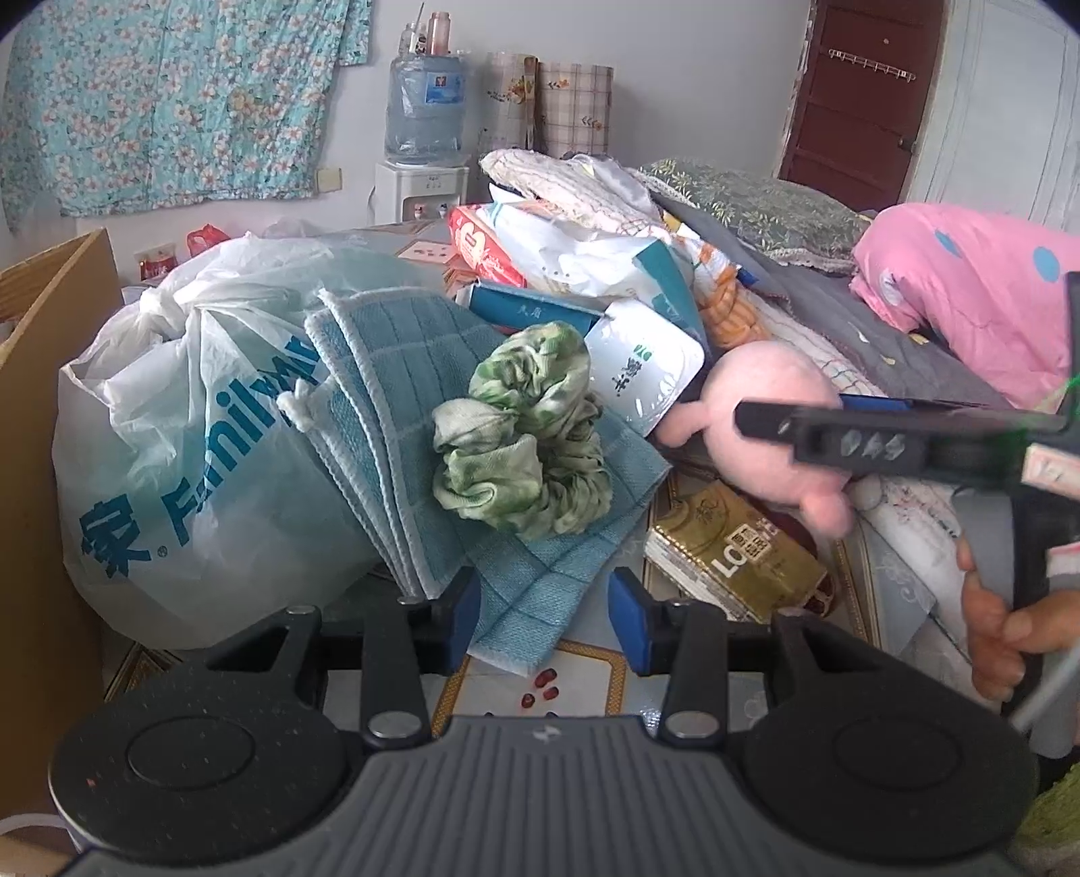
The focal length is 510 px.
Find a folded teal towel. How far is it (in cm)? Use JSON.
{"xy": [406, 405], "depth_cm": 18.2}
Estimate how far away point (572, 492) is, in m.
0.206
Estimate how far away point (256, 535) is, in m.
0.145
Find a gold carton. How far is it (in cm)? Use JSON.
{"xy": [736, 554], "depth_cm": 21.3}
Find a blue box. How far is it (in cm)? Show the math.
Location: (534, 310)
Edges: (467, 301), (596, 322)
Apparent size = √((596 - 467)² + (322 - 301)²) = 131 px
True size ≈ 7.2 cm
Distance = focal length · true size / apparent size = 510 · 7.2 / 131 = 28.0 cm
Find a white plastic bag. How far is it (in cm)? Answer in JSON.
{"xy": [196, 432], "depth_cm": 14.0}
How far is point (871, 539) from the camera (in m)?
0.251
